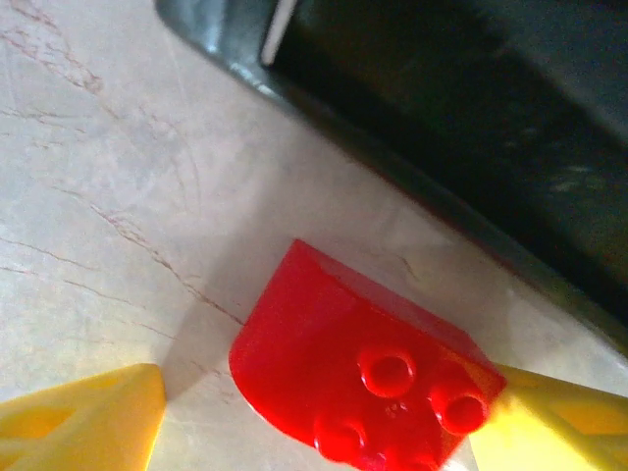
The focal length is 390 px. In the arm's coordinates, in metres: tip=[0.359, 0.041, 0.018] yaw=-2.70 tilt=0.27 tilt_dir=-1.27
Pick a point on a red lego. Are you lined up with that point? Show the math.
Red lego: at (358, 373)
Where the gripper would land: (311, 382)
Offset right in the image ~ 0.008 m
Offset up in the image ~ 0.014 m
Image right, in the arm's axes = (cos(yaw), sin(yaw)) = (cos(-2.70), sin(-2.70)) = (-0.904, -0.427)
Image up, in the arm's axes = (-sin(yaw), cos(yaw)) = (0.427, -0.904)
Move = offset right * image right + offset up * image up = 0.008 * (-0.904, -0.427) + 0.014 * (0.427, -0.904) = (-0.001, -0.016) m
Target = tip + move = (0.359, 0.041) + (-0.001, -0.016) = (0.358, 0.025) m
Distance to move = sqrt((-0.001)**2 + (-0.016)**2) = 0.016 m
Lined up (within 0.02 m)? 0.016 < 0.02, so yes
